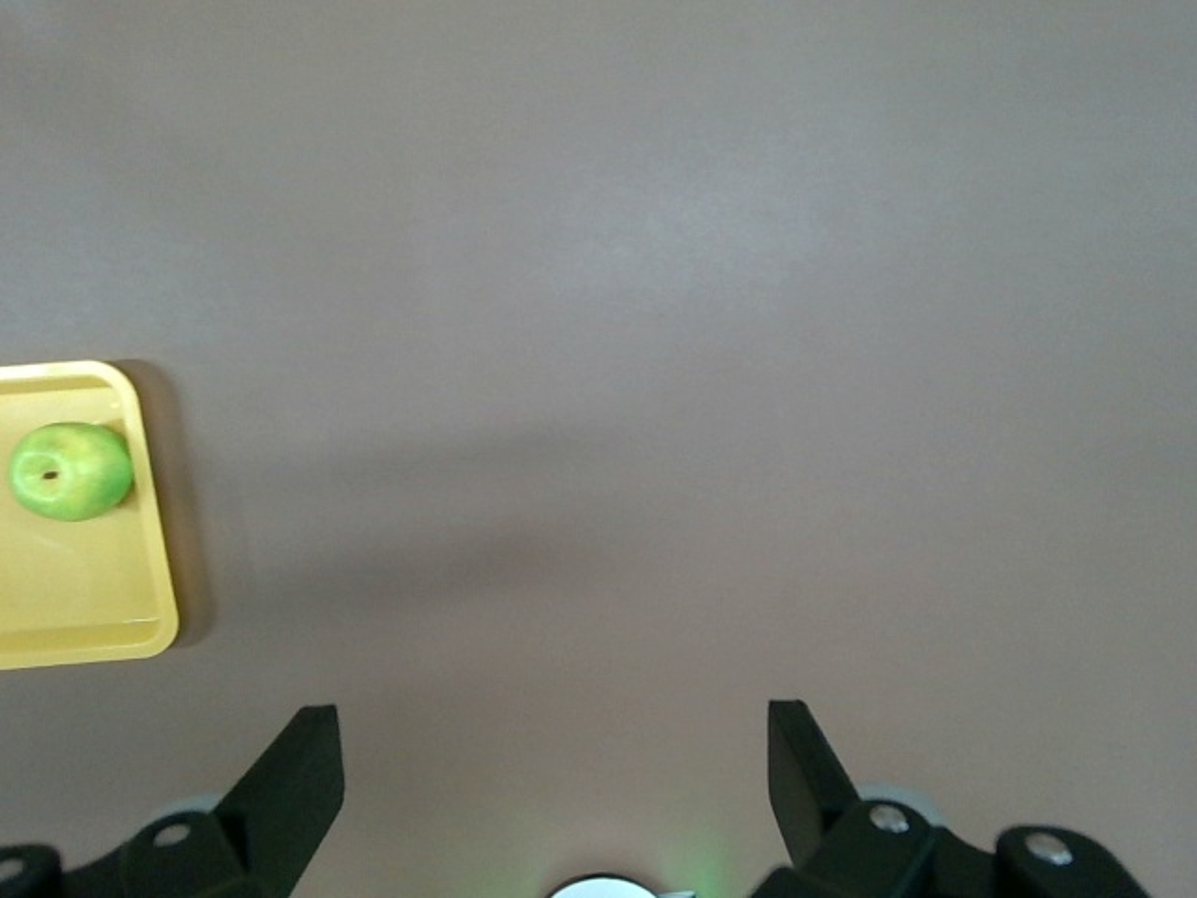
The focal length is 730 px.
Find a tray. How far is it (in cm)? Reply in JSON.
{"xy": [85, 584], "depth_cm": 65.4}
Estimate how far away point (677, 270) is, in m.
0.615
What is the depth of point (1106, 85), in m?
0.591
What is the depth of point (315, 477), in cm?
64.5
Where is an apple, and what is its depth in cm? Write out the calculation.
Location: (72, 466)
Edges: (70, 423), (70, 521)
Apparent size = 521 − 423 = 98 px
True size ≈ 7.9 cm
Depth = focal length × true size ÷ apparent size = 730 × 7.9 ÷ 98 = 58.8 cm
